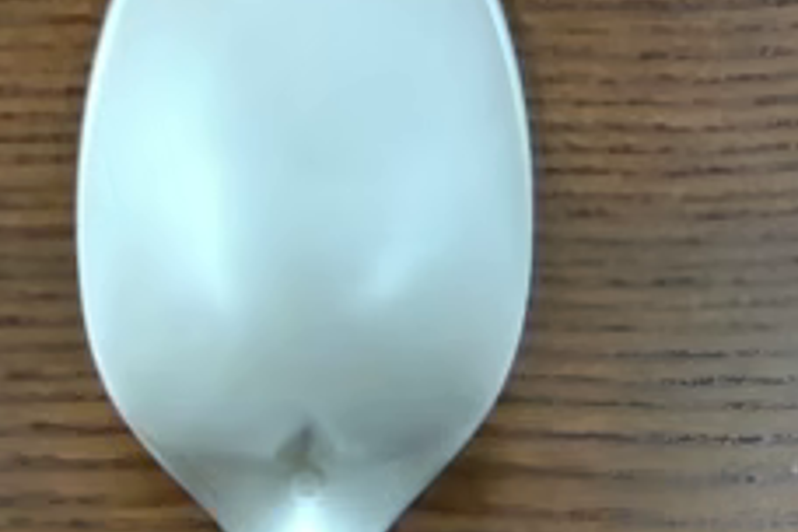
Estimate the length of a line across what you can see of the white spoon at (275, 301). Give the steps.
Physical size ≈ 3.7 cm
Opposite edges: (85, 301), (526, 301)
Apparent size = 526 - 85 = 441 px
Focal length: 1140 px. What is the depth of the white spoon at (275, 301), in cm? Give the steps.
Distance = focal length · physical size / apparent size = 1140 · 3.7 / 441 = 9.6 cm
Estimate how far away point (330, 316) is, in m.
0.093
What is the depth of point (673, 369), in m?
0.101
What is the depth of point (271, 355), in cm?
9.4
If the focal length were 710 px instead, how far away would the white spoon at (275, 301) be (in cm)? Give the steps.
Distance = focal length · physical size / apparent size = 710 · 3.7 / 441 = 6.0 cm
